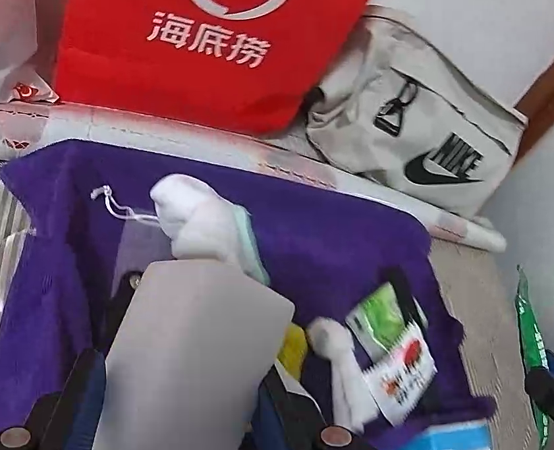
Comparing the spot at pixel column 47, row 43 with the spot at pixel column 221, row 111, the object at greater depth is the spot at pixel column 221, row 111.
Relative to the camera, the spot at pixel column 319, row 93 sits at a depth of 40.1 centimetres.
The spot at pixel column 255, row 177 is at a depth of 31.0 centimetres.
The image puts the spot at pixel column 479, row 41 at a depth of 51.1 centimetres.
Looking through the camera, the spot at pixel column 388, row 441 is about 23.3 centimetres away.
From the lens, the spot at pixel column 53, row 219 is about 19.2 centimetres away.
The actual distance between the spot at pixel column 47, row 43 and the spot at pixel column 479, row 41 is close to 56.7 centimetres.
